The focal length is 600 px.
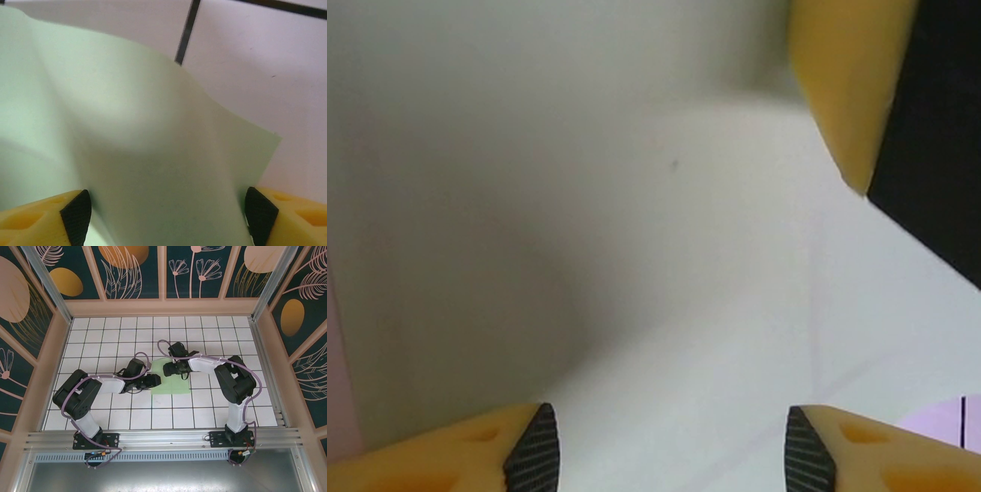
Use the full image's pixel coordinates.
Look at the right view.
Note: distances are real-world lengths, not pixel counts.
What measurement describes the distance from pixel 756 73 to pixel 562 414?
7.8 centimetres

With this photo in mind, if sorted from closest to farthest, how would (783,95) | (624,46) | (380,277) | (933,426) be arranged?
(380,277) < (624,46) < (783,95) < (933,426)

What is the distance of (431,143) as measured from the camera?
8.1cm

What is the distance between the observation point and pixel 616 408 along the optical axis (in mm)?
110

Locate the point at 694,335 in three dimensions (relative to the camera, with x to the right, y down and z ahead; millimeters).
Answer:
(8, 18, 122)

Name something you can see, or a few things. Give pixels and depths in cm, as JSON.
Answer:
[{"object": "sheet", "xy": [560, 150], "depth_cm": 9.5}]

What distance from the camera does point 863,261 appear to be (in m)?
0.165

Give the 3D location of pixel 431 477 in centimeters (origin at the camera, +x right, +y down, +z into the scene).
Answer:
(-2.6, 2.7, 7.2)

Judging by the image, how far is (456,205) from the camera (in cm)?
8.5

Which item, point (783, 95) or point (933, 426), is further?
point (933, 426)

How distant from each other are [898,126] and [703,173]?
40mm

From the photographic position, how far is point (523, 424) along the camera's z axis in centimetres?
8.3

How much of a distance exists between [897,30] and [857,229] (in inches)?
3.36

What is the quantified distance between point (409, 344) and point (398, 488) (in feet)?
0.062

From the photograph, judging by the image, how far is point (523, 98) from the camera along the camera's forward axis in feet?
0.293

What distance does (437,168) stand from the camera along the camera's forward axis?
82mm

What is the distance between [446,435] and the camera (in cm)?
8.0
